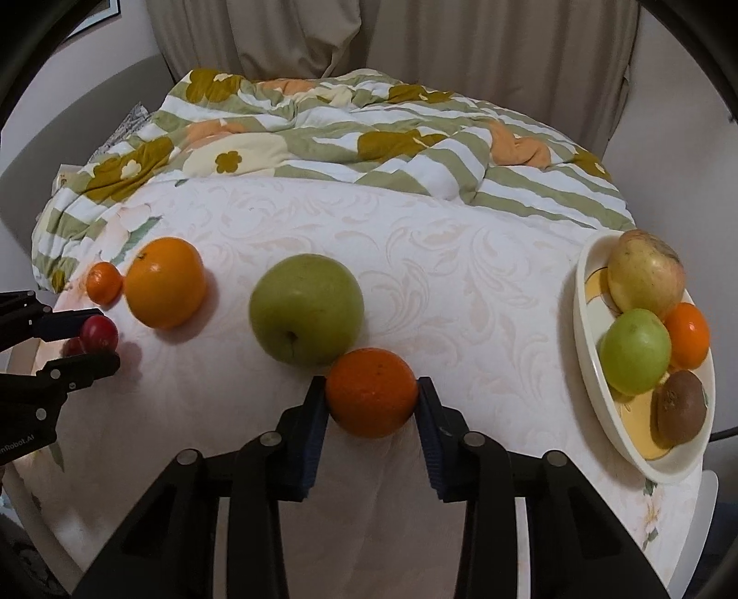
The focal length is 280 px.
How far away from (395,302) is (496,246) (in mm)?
92

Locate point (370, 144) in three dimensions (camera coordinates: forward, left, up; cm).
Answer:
(53.1, -0.2, 36.5)

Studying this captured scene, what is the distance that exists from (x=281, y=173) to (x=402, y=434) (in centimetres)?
58.0

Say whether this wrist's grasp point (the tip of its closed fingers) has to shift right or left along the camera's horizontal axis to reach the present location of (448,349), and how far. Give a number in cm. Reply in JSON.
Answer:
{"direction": "right", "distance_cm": 4.2}

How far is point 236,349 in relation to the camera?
0.150m

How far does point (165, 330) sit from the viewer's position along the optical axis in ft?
0.505

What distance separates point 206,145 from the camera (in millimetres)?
538

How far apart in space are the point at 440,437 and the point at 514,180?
0.672 meters

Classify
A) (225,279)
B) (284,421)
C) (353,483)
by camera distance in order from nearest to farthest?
(284,421)
(353,483)
(225,279)

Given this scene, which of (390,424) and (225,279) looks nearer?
(390,424)

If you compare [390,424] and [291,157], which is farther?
[291,157]

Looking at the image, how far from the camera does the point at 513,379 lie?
0.466ft

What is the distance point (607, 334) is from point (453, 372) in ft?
0.343

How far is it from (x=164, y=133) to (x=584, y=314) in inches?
45.04

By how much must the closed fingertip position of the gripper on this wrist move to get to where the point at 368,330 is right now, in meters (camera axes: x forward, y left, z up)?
(0.027, 0.002, 0.028)

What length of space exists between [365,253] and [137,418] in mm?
187

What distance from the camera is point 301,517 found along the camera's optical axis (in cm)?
10.8

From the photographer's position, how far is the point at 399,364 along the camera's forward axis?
0.358 feet

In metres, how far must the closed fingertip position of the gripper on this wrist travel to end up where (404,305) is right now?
0.058

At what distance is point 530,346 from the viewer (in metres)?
0.152

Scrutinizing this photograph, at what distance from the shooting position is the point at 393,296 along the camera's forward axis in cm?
16.7

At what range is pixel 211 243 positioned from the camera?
0.190 meters

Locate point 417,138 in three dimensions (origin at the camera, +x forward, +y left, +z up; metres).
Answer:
(0.555, -0.109, 0.407)

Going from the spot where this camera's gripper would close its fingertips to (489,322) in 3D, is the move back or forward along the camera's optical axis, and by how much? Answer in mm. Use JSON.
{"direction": "forward", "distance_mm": 30}

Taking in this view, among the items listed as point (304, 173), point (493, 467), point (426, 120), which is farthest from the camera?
point (426, 120)

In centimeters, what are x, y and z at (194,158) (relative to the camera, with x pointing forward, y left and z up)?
(52.4, 43.3, 38.7)

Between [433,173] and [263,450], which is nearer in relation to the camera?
[263,450]
